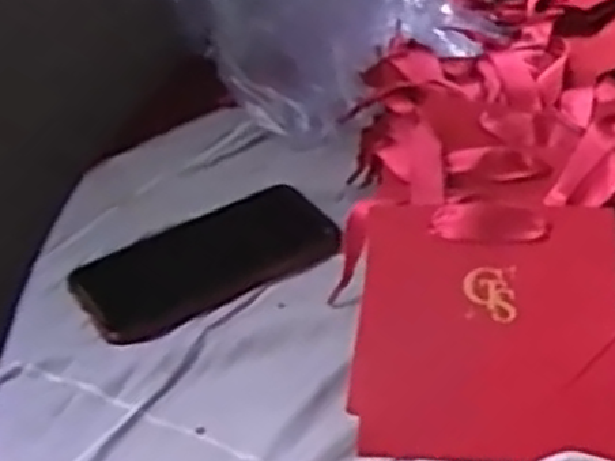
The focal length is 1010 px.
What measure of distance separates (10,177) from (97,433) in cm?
44.9

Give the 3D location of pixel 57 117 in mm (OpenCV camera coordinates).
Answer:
(-220, -100, 906)

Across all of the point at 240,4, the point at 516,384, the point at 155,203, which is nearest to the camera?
the point at 516,384

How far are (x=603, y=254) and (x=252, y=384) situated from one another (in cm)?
20.7

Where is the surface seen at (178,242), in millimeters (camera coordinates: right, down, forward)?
(-83, 8, 668)

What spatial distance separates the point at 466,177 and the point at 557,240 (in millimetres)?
83

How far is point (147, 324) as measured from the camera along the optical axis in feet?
2.002

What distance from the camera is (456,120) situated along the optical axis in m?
0.641

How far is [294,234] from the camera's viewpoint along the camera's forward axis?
2.158ft

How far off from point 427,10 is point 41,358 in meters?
0.453

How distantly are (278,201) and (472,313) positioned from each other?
188 mm

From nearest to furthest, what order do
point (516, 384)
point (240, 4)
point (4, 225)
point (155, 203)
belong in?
point (516, 384) < point (155, 203) < point (240, 4) < point (4, 225)

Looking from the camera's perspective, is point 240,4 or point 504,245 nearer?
point 504,245

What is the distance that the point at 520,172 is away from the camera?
0.601m

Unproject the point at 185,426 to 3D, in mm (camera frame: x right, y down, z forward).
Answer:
(-65, 105, 557)

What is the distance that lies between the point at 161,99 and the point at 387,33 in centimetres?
20.0

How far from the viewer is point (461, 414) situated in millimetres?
533

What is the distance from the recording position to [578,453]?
0.506m

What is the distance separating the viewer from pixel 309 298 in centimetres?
62.7

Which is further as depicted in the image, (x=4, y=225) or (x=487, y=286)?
(x=4, y=225)

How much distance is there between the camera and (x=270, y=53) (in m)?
0.796

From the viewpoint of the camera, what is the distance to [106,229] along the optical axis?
2.243 feet

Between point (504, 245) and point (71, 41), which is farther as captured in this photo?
point (71, 41)
